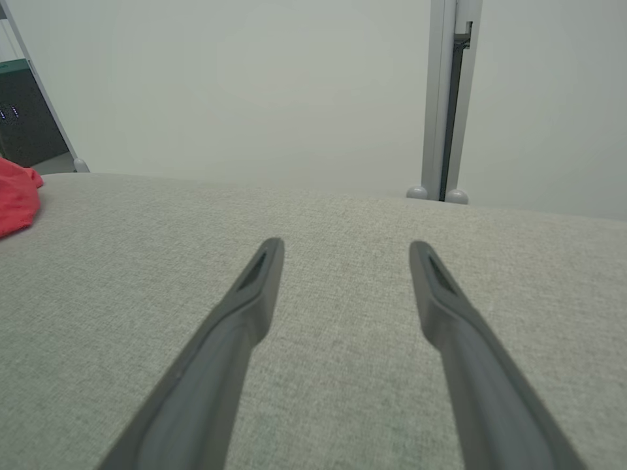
Q1. What's the z-distance of the grey post near (446, 98) from the camera, in mm?
A1. 484 millimetres

Q2. Taking depth into account, what's the distance between pixel (540, 158) and the grey post near (446, 98), in mm?
A2. 175 millimetres

Q3. What is the distance between the camera and pixel (29, 369), in mm?
A3. 171 millimetres

Q4. If I'm looking through this camera, how far away is pixel (540, 158), in mm?
A4. 457 millimetres

Q5. Camera distance of pixel (438, 341), in mm?
A5. 78 millimetres

Q6. ok so pixel (170, 183) and pixel (559, 231), which one is further away from the camera in this shot
A6. pixel (170, 183)

Q7. Okay, how far behind pixel (270, 364) does pixel (422, 98) sit, in mm?
A7. 338 millimetres

